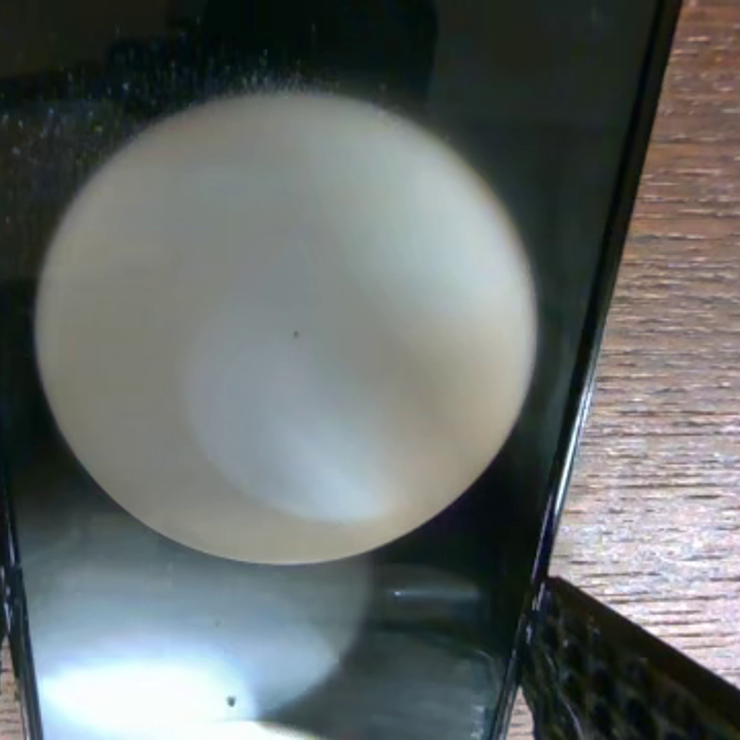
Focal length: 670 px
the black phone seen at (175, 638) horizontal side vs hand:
left
